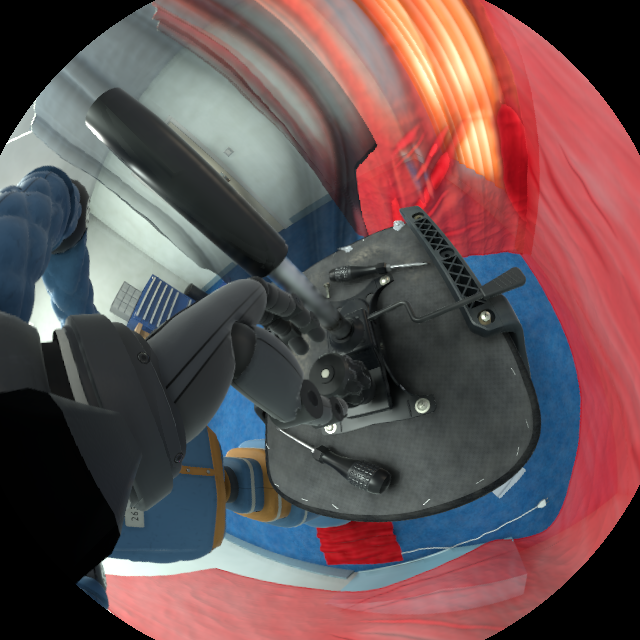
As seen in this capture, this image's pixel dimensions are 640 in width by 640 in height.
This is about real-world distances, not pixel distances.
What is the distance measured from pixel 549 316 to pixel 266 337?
49.51 inches

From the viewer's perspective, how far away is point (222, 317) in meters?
0.079

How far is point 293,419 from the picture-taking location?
0.099 meters

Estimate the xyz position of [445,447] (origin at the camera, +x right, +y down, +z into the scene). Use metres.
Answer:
(0.139, 0.141, 0.183)

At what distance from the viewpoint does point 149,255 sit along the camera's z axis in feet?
8.175

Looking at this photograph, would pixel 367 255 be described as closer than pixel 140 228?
Yes

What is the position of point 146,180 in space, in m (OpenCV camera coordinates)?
(-0.119, -0.096, 0.093)

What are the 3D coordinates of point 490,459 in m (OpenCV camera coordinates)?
(0.181, 0.148, 0.146)

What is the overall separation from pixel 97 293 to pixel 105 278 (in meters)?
0.251

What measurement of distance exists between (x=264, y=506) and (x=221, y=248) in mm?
706

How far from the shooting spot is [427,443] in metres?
0.197

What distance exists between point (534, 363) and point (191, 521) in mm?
1301

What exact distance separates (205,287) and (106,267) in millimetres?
1686

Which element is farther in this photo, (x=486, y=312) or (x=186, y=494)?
(x=186, y=494)

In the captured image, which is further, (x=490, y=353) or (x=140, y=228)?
(x=140, y=228)

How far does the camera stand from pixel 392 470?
0.202m

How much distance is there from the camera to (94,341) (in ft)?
0.102

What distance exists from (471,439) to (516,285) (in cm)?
17.6

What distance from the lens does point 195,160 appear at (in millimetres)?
101

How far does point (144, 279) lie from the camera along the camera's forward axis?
2356 mm

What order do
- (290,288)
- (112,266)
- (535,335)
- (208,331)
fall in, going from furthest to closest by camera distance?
1. (112,266)
2. (535,335)
3. (290,288)
4. (208,331)

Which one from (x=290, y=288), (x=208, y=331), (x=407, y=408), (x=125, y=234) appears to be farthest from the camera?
(x=125, y=234)

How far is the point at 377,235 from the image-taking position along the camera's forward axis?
0.398 meters
